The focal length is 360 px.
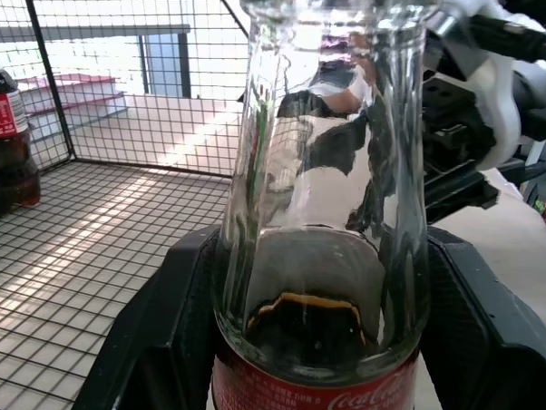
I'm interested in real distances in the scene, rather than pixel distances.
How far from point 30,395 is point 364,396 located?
18.5 cm

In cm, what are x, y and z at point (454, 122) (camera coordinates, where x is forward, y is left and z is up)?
(16.8, -8.5, 3.9)

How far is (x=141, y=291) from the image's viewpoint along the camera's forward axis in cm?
6.8

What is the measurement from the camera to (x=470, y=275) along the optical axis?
0.067m

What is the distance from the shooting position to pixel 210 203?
1.177ft

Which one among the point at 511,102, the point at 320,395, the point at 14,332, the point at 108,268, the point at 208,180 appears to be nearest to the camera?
the point at 320,395

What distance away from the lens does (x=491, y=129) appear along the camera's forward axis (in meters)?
0.167

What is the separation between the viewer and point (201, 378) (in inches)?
2.72

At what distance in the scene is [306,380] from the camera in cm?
6.2

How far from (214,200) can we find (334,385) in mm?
315

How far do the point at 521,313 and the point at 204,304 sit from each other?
0.057 metres

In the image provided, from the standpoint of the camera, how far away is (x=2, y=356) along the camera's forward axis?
0.641 feet

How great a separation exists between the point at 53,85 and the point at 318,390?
46.8cm

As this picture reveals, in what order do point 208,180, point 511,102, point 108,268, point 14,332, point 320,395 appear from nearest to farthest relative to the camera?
point 320,395 < point 511,102 < point 14,332 < point 108,268 < point 208,180

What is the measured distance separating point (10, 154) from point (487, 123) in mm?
357

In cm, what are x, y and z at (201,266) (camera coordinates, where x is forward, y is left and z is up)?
(7.3, 1.4, -1.2)

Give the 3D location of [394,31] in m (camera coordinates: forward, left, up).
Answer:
(0.063, -0.021, 0.031)

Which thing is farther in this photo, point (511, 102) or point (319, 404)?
point (511, 102)

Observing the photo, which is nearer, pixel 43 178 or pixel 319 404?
pixel 319 404

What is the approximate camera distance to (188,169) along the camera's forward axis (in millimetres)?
425

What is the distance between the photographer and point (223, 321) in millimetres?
71

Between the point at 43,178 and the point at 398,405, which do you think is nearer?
the point at 398,405
